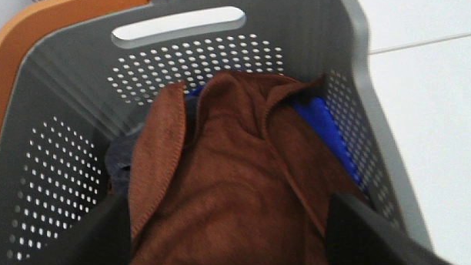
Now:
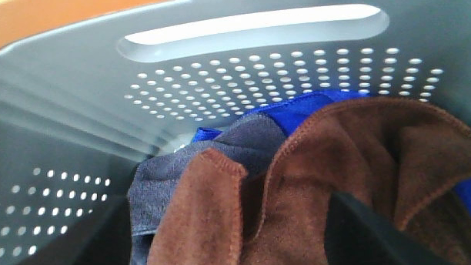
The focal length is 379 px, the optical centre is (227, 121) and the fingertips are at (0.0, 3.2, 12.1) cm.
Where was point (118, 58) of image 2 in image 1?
[109, 44]
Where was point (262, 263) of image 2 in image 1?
[199, 155]
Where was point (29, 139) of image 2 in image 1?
[52, 97]
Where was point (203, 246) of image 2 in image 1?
[165, 131]
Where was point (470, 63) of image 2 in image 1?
[289, 40]
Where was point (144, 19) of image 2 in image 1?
[128, 17]
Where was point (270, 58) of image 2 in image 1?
[194, 44]
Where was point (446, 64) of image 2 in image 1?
[280, 43]
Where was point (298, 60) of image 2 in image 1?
[209, 46]
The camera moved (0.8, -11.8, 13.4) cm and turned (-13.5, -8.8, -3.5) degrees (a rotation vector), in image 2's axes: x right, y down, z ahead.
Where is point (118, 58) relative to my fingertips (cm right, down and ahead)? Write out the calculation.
In image 1: (109, 44)
Lens distortion: small
Corrected for the turn = (109, 44) rotated by (13.5, 8.8, 3.5) degrees = (172, -57)
Parallax in y = -57 − 58 = -115 px
Pixels from centre = -57 − 121 = -178 px
Depth = (focal length × move down − pixels from centre × move ahead) ÷ parallax = (379 × (-11.8) − (-178) × 13.4) ÷ (-115) = (-4472.2 − (-2385.2)) ÷ (-115) = -2087 ÷ (-115) = 18.1 cm
Right of the camera = (x − centre x) × depth ÷ focal length = (118 − 227) × 18.1 ÷ 379 = -5.2 cm
Down from the camera = (y − centre y) × depth ÷ focal length = (58 − 121) × 18.1 ÷ 379 = -3.0 cm
From the fingertips = (right, down, depth) − fingertips = (-5.2, -3.0, 18.1) − (0.0, 3.2, 12.1) = (-5.2, -6.2, 6.0) cm
Between the fingers? no
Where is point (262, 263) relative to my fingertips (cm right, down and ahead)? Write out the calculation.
In image 1: (199, 155)
Lens distortion: small
Corrected for the turn = (199, 155) rotated by (13.5, 8.8, 3.5) degrees = (258, 65)
Parallax in y = 65 − 263 = -198 px
Pixels from centre = 65 − 121 = -56 px
Depth = (focal length × move down − pixels from centre × move ahead) ÷ parallax = (379 × (-11.8) − (-56) × 13.4) ÷ (-198) = (-4472.2 − (-750.4)) ÷ (-198) = -3721.8 ÷ (-198) = 18.8 cm
Right of the camera = (x − centre x) × depth ÷ focal length = (262 − 227) × 18.8 ÷ 379 = 1.7 cm
Down from the camera = (y − centre y) × depth ÷ focal length = (263 − 121) × 18.8 ÷ 379 = 7.0 cm
From the fingertips = (right, down, depth) − fingertips = (1.7, 7.0, 18.8) − (0.0, 3.2, 12.1) = (1.7, 3.8, 6.7) cm
Between the fingers? no
